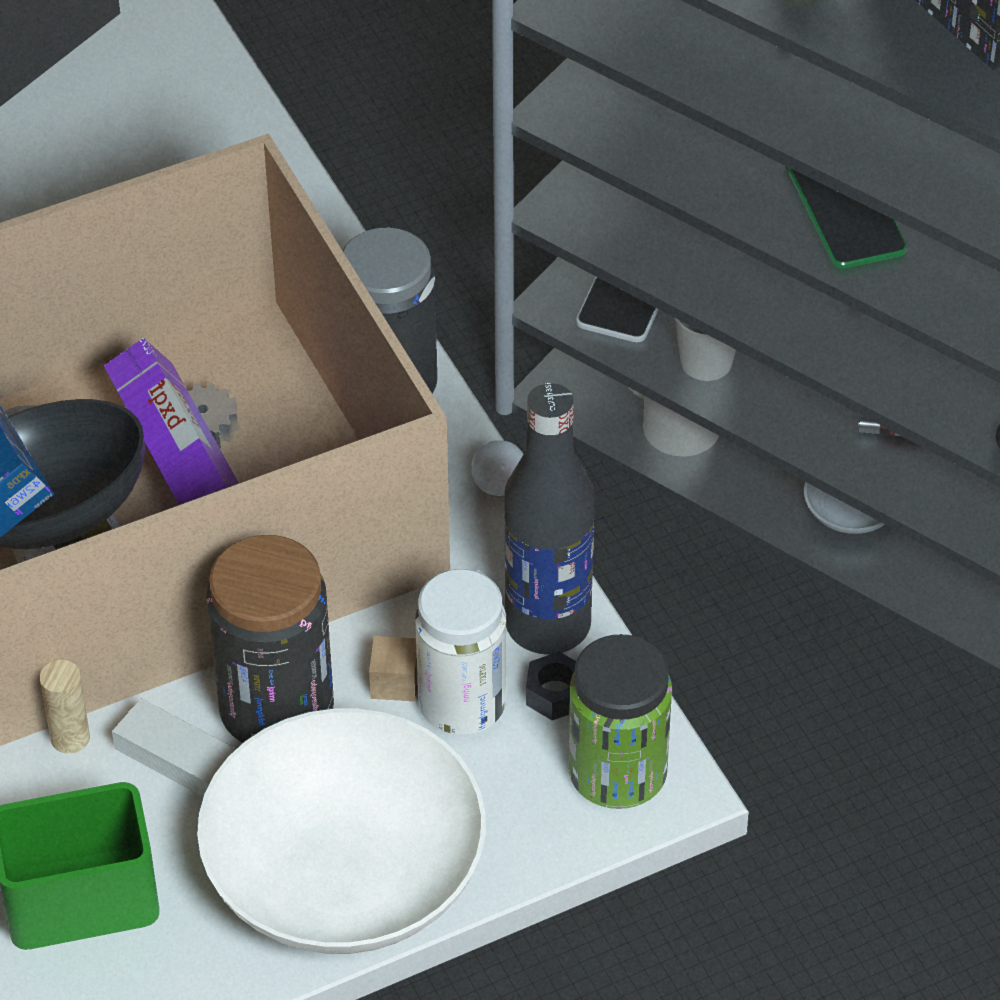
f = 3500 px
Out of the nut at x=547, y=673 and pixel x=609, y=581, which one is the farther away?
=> pixel x=609, y=581
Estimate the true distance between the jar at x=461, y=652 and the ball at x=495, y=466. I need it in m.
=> 0.22 metres
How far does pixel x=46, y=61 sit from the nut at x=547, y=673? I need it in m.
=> 0.65 metres
